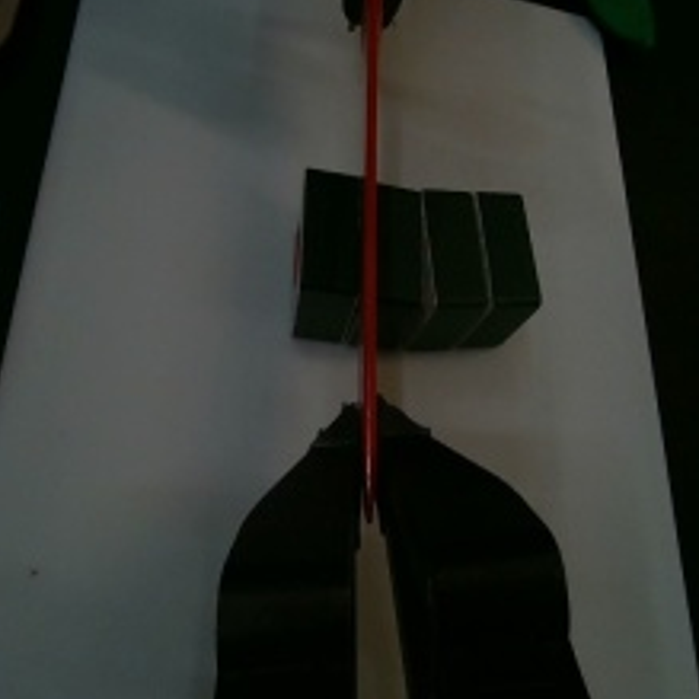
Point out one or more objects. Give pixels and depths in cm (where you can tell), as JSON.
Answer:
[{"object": "knife", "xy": [368, 129]}, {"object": "roll", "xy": [426, 263], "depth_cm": 17.2}]

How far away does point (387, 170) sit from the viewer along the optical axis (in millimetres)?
223

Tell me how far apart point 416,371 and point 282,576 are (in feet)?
0.43

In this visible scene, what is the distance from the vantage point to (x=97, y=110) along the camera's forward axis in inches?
8.19

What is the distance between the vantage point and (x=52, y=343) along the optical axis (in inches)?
7.00

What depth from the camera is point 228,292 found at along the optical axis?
194 millimetres

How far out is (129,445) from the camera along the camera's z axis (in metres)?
0.17

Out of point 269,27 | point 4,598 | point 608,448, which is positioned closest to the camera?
point 4,598

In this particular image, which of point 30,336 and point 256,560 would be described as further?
point 30,336

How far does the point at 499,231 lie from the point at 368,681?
0.13 metres

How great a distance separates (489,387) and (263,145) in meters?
0.12

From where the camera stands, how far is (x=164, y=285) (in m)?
0.19

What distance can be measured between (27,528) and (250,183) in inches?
4.95

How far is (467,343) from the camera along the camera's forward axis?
196mm

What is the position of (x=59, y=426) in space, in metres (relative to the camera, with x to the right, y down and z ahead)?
(-0.101, 0.020, 0.170)

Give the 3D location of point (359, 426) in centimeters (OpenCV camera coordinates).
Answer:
(0.2, 1.4, 12.0)

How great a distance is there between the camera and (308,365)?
0.626 ft

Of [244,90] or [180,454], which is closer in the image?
[180,454]
